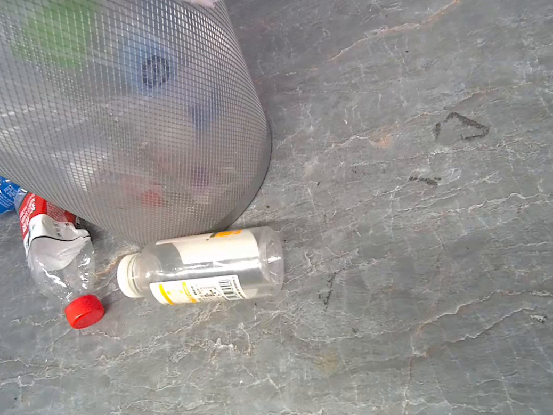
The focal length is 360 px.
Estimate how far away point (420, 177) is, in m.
0.344
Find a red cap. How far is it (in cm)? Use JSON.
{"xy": [83, 311], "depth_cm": 35.2}
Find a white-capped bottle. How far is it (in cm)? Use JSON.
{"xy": [228, 265], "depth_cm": 29.8}
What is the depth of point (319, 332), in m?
0.314
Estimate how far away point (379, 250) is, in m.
0.328
